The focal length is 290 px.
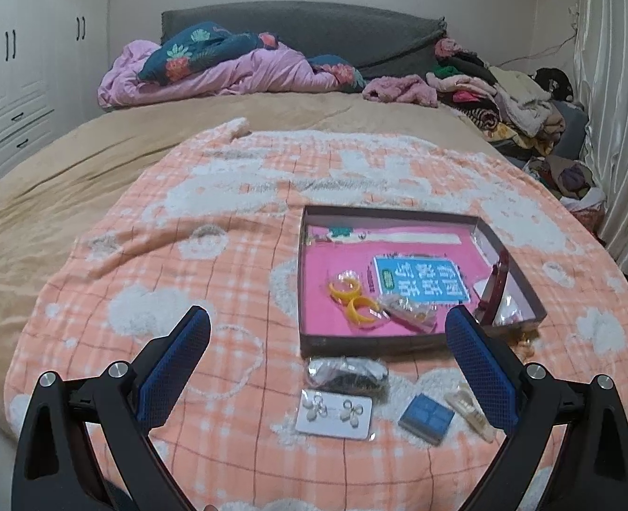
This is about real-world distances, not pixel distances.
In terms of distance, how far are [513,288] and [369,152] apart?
51.0 cm

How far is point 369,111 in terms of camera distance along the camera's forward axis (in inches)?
43.39

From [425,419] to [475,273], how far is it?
25.1 centimetres

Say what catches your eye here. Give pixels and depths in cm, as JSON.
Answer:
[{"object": "checked orange blanket", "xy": [213, 270], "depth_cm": 36.3}, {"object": "earring card", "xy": [334, 413], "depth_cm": 23.2}, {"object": "dark shiny bag", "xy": [350, 374], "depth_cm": 24.6}]

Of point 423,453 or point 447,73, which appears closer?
point 423,453

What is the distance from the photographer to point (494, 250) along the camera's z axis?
1.309 ft

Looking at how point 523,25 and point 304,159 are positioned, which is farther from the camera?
point 523,25

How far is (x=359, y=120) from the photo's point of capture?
0.972 meters

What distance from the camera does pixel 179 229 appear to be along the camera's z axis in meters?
0.392

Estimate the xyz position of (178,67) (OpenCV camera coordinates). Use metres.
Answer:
(-0.686, -0.908, 1.097)

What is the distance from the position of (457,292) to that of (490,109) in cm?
159.9

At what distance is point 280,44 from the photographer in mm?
1515

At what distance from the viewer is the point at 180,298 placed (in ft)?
1.063

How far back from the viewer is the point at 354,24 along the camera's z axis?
5.061ft

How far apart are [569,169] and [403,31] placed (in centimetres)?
145.9

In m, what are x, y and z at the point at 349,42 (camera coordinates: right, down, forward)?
(0.237, -1.474, 1.610)

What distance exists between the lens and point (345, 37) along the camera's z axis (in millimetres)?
1595

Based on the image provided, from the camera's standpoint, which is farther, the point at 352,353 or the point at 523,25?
the point at 523,25
